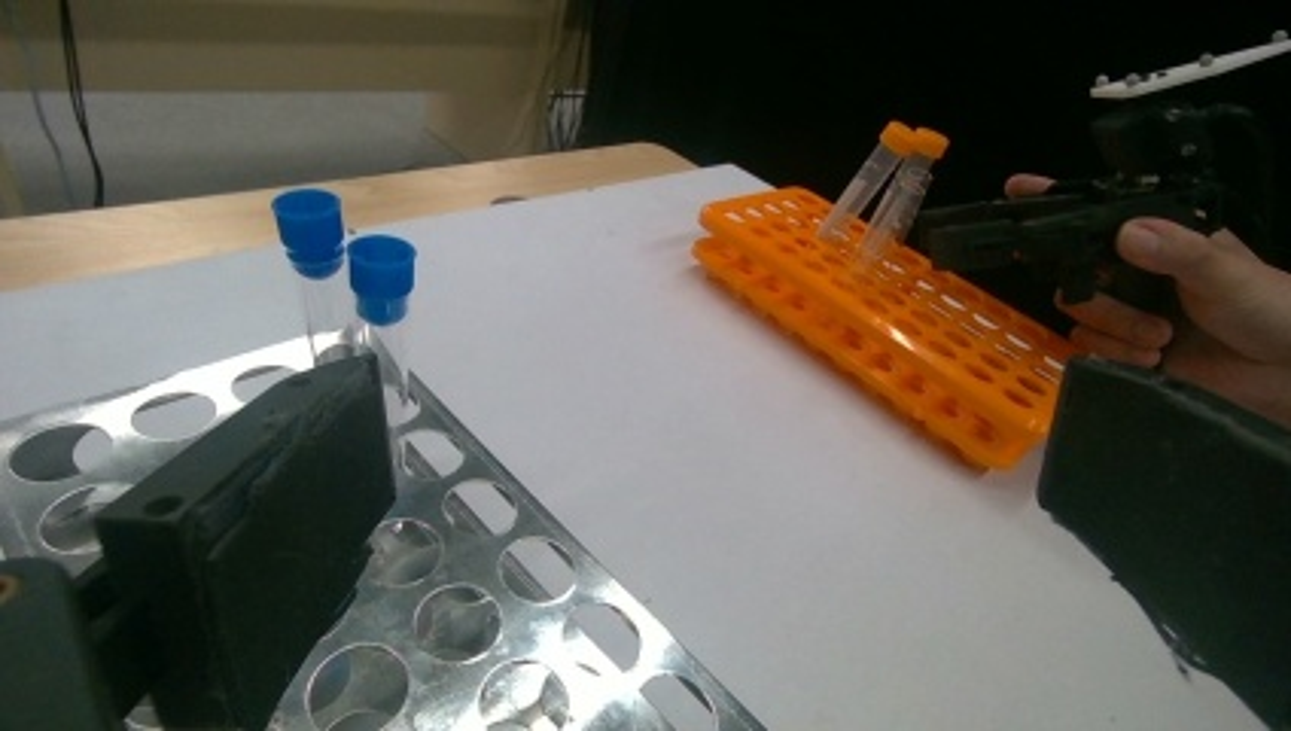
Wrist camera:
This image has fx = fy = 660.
How far away from the viewer does the orange rack at pixel column 960, row 360 sit? Answer in cm.
Estimated at 36cm.
Q: distance between the blue cap at pixel column 382, row 254 and the orange rack at pixel column 960, row 360? Answer in cm.
31cm or so.
